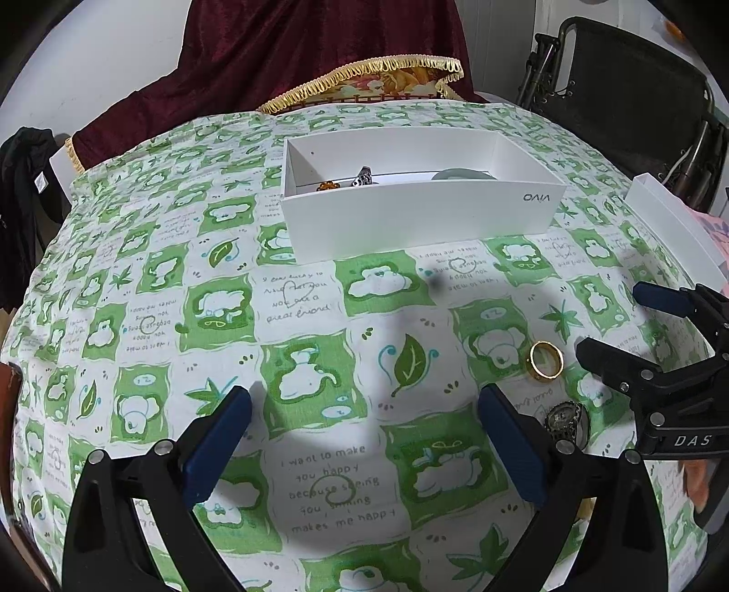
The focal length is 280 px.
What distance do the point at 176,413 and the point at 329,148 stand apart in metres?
0.200

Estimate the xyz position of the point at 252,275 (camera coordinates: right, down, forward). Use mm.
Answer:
(-64, -20, 149)

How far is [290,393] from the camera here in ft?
0.368

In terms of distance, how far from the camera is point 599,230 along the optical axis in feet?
0.595

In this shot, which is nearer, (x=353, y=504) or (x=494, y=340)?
(x=353, y=504)

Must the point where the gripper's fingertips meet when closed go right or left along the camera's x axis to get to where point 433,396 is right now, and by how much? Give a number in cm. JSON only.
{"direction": "right", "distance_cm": 2.9}

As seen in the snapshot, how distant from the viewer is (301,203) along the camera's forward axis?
124 mm

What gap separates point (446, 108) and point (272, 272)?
0.406m

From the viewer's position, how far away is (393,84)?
1.205ft

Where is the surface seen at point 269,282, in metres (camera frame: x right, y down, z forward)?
(-0.052, -0.015, 0.146)

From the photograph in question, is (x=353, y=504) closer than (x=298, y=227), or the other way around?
(x=353, y=504)

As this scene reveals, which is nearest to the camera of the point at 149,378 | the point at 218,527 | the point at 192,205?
the point at 218,527

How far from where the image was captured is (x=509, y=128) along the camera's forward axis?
1.061 ft

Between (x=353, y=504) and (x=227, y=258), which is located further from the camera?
(x=227, y=258)

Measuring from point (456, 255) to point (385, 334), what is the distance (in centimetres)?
6.9

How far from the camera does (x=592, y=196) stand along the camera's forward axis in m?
0.217

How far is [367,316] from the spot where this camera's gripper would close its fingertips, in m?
0.032

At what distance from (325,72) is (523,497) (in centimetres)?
51.5

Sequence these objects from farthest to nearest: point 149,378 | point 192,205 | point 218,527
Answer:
1. point 192,205
2. point 149,378
3. point 218,527

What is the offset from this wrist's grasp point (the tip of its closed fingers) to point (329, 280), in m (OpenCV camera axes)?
(-0.019, -0.050, 0.017)

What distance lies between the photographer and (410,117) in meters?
0.310

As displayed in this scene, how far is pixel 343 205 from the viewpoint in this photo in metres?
0.130

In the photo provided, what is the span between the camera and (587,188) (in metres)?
0.227

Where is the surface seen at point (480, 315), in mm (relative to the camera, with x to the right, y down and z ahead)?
(59, 3, 134)

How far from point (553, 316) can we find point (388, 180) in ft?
0.519

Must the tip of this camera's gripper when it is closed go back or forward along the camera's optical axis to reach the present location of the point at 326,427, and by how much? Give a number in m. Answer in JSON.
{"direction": "back", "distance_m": 0.027}

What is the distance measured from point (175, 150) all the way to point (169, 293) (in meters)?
0.324
